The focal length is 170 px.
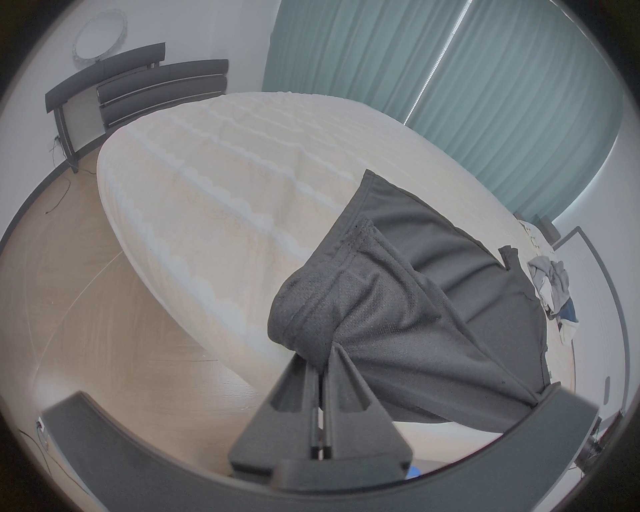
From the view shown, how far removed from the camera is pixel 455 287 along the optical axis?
0.570ft

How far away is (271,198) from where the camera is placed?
166 millimetres

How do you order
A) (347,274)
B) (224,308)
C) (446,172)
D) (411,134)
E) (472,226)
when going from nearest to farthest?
(224,308) < (347,274) < (472,226) < (446,172) < (411,134)

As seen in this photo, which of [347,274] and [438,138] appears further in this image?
[438,138]

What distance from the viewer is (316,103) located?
49.1 centimetres

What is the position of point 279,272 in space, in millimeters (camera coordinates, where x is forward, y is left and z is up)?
(131, 30, -12)

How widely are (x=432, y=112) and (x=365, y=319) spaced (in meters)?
1.731

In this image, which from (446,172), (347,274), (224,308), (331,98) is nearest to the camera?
(224,308)

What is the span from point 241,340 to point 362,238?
13.4 cm

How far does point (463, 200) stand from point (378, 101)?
1.420 m

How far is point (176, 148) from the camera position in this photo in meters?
0.171

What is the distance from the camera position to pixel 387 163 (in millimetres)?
318

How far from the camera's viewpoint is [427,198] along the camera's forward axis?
0.290 meters

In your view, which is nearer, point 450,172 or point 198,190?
point 198,190

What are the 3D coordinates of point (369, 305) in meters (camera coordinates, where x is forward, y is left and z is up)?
(0.126, -0.038, -0.037)

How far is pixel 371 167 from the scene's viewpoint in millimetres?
280

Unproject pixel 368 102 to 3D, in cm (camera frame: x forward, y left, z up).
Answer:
(119.0, -44.6, 137.3)

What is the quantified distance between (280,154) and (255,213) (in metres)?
0.122

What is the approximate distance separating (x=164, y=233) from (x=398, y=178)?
35.9 centimetres

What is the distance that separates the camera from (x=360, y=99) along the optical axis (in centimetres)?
120.4

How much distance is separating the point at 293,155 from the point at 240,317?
222 mm

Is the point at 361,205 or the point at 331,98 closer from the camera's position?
the point at 361,205

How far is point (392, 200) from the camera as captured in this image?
227 mm
